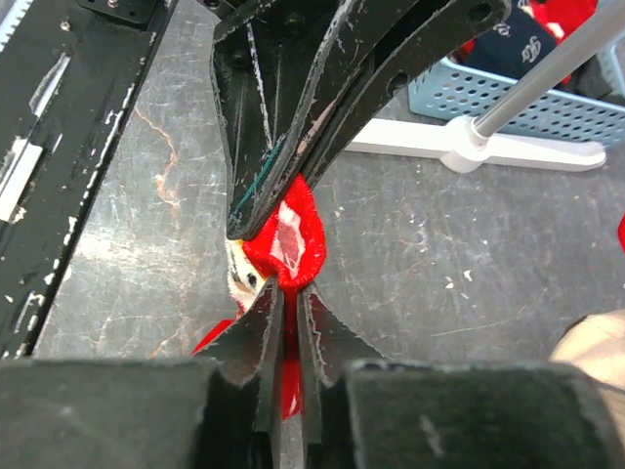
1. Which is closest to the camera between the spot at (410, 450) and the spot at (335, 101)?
The spot at (410, 450)
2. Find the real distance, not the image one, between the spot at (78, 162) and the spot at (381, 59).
30.4 centimeters
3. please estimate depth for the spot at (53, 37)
38.3 centimeters
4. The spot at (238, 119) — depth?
16.6 centimeters
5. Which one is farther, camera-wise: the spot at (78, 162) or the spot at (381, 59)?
The spot at (78, 162)
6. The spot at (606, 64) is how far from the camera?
55.0 centimeters
